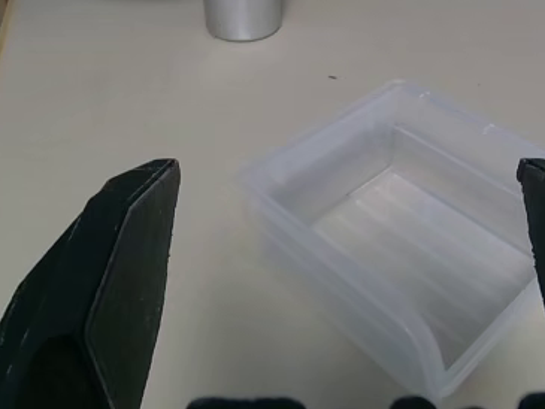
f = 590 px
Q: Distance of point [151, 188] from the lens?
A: Roughly 108 mm
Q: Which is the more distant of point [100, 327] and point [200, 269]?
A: Point [200, 269]
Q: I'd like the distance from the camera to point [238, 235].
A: Roughly 268 mm
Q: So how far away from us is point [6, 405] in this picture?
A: Roughly 70 mm
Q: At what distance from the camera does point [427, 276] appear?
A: Roughly 246 mm
